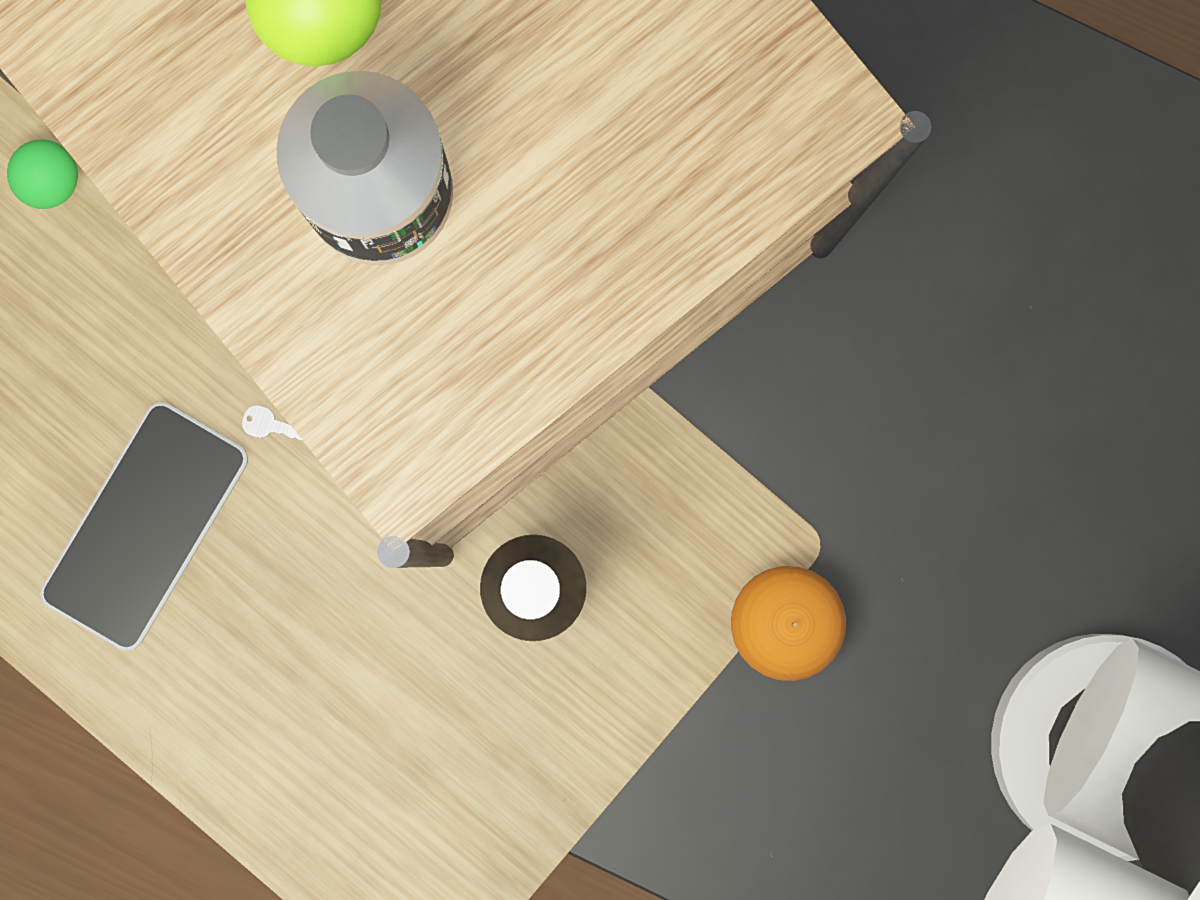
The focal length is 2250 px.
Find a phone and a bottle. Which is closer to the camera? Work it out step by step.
Phone: at (144, 526), depth ≈ 139.3 cm
Bottle: at (366, 167), depth ≈ 88.6 cm
Compare the depths: 88.6 < 139.3
Closer: bottle
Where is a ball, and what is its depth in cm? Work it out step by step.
Location: (42, 174)
Edges: (42, 139), (42, 208)
Span in pixels = 208 - 139 = 69 px
Physical span ≈ 4.2 cm
Distance = focal length × physical span / span in pixels = 2250 × 4.2 / 69 = 137.0 cm
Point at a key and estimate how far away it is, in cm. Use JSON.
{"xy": [265, 423], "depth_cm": 140.3}
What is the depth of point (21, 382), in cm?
140.5
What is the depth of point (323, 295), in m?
1.02
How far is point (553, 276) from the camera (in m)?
1.02
